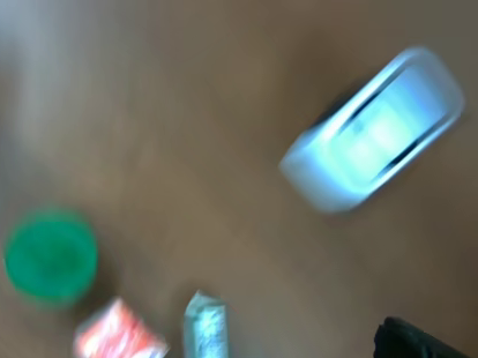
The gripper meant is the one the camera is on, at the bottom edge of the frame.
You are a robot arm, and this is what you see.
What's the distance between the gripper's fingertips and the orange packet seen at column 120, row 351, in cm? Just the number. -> 27.1
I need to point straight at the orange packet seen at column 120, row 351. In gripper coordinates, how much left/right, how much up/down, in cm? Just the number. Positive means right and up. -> [-5.9, -19.5]
